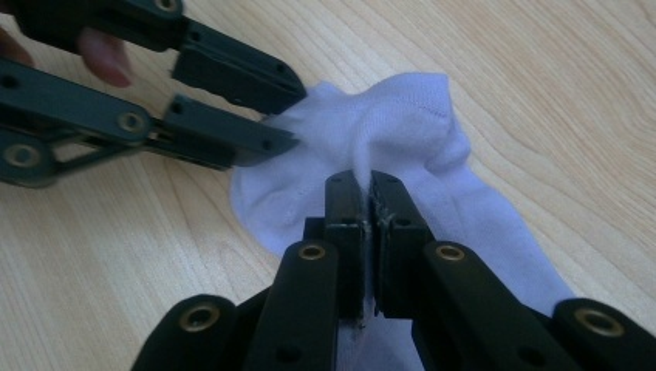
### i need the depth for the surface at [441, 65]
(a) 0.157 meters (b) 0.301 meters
(a)

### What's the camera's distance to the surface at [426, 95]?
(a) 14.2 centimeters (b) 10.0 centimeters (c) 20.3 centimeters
(b)

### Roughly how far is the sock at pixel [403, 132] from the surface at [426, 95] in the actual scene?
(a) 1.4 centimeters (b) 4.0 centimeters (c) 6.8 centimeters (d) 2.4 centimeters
(a)

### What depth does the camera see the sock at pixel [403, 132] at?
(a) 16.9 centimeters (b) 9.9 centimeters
(b)

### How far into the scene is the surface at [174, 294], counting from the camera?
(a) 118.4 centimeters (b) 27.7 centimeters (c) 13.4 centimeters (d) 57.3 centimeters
(c)

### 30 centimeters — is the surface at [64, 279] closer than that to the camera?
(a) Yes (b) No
(a)

